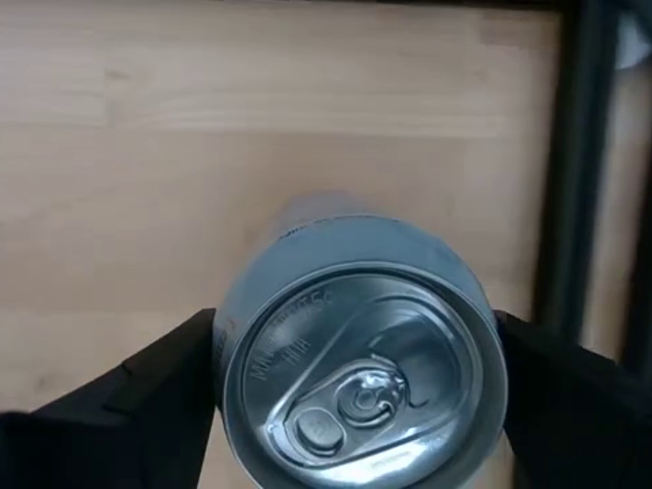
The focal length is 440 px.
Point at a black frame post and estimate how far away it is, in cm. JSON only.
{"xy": [576, 177], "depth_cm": 21.7}
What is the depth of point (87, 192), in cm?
21.8
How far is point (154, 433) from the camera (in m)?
0.063
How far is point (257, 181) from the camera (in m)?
0.221
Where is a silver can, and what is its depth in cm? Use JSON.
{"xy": [360, 360], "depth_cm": 8.4}
